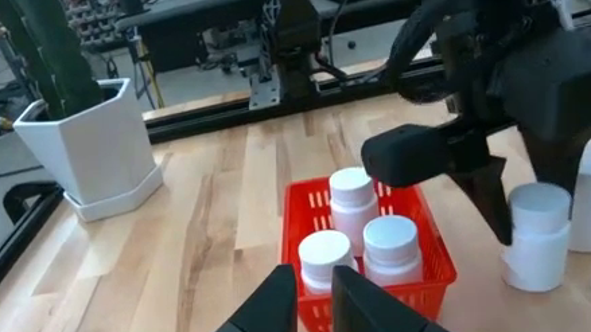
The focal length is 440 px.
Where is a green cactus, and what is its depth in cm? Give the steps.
Pixel: (72, 81)
Edges: (13, 44), (65, 18)
Size in the image = sqrt((65 - 13)^2 + (44 - 18)^2) = 58 px
Actual size ≈ 6.2 cm
Distance = focal length * actual size / size in the image = 440 * 6.2 / 58 = 47.0 cm
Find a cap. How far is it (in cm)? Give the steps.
Pixel: (537, 198)
Edges: (539, 183), (539, 233)
Size in the image = 233 - 183 = 50 px
Actual size ≈ 3.4 cm
Distance = focal length * actual size / size in the image = 440 * 3.4 / 50 = 29.9 cm
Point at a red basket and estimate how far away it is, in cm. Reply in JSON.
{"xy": [307, 192], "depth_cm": 40.4}
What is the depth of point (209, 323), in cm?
36.4
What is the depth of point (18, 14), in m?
0.455
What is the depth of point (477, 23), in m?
0.244
